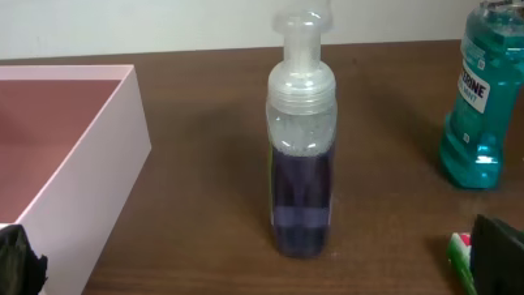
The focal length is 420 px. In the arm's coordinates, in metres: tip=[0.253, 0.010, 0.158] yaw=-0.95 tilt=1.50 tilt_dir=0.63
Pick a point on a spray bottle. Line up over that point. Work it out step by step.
Spray bottle: pixel (303, 80)
Going straight down, the gripper lands: below the picture
Gap right in the picture ≈ 0.037 m
Gap up in the picture ≈ 0.151 m
Picture right, in the arm's axes = (cos(yaw), sin(yaw)) = (cos(-0.95), sin(-0.95)) = (0.582, -0.813)
Picture up, in the arm's axes = (-sin(yaw), cos(yaw)) = (0.813, 0.582)
Move = gap right · picture right + gap up · picture up = 0.037 · (0.582, -0.813) + 0.151 · (0.813, 0.582) = (0.144, 0.058) m
Target = tip + move = (0.253, 0.010) + (0.144, 0.058) = (0.397, 0.068) m
Distance to move = √(0.144² + 0.058²) = 0.155 m
Lined up to begin with (within 0.02 m)? 0.155 ≥ 0.02, so no
